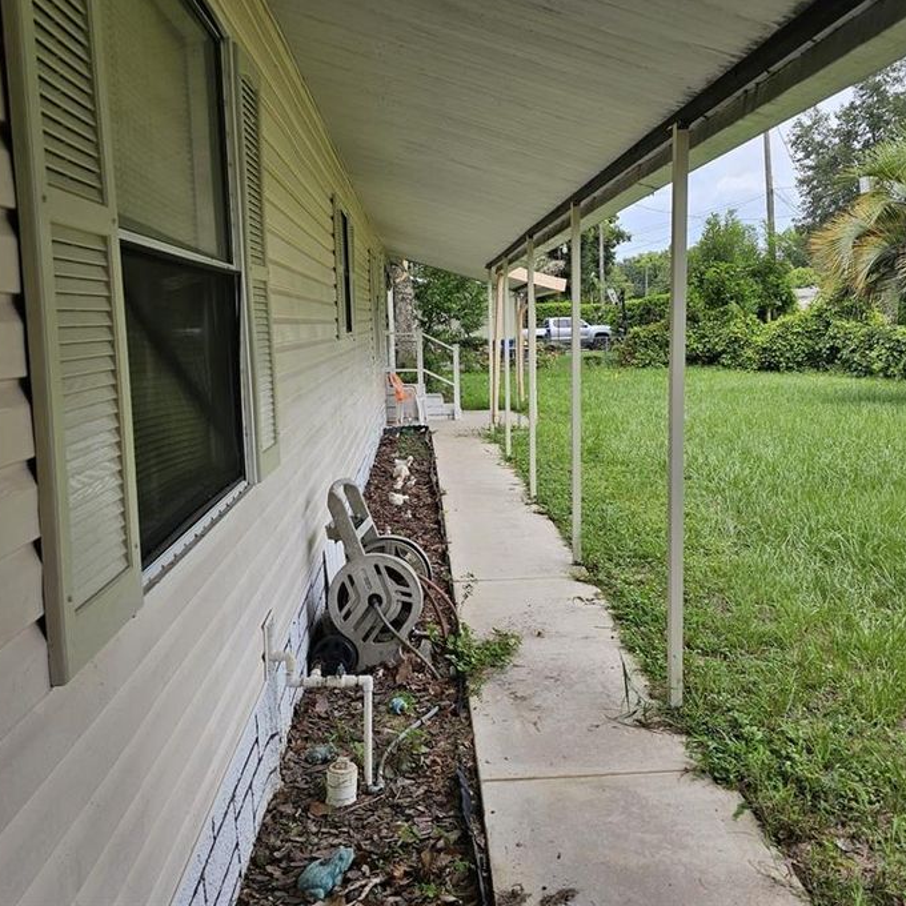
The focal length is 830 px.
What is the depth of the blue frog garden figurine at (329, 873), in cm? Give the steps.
Edge pixels: (304, 896), (352, 847)
Actual size ~ 19.0 cm
Size in the image = sqrt((352 - 304)**2 + (896 - 847)**2) = 69 px
Distance from the camera = focal length * actual size / size in the image = 830 * 19.0 / 69 = 228.6 cm
